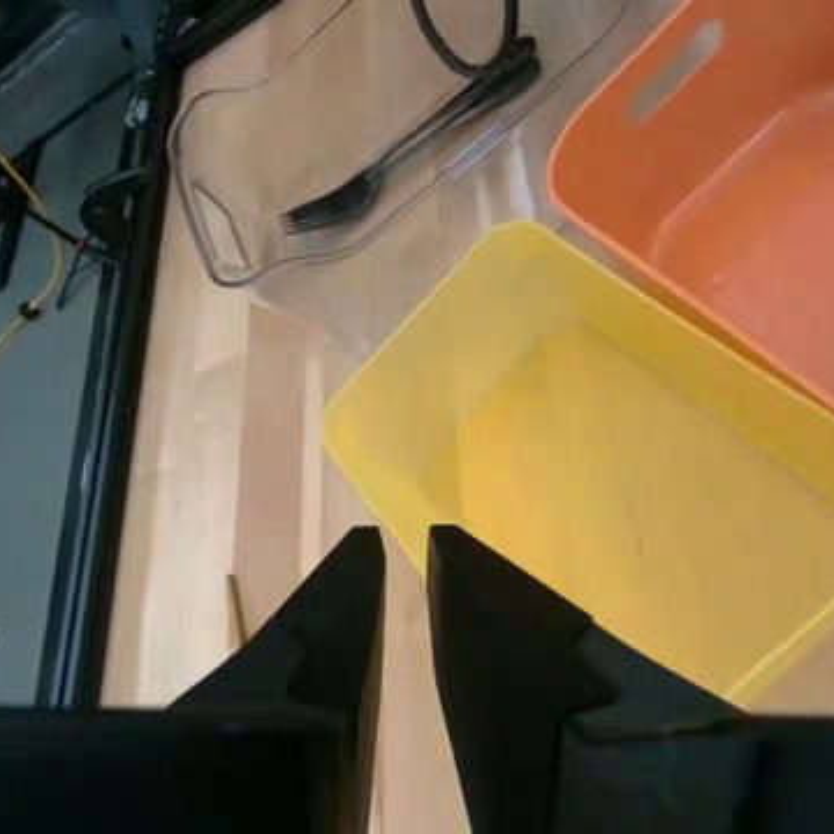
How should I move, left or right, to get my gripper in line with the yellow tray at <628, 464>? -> Right.
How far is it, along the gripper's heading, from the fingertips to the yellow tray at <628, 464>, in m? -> About 0.190 meters.
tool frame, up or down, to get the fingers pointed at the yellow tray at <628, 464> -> Down.
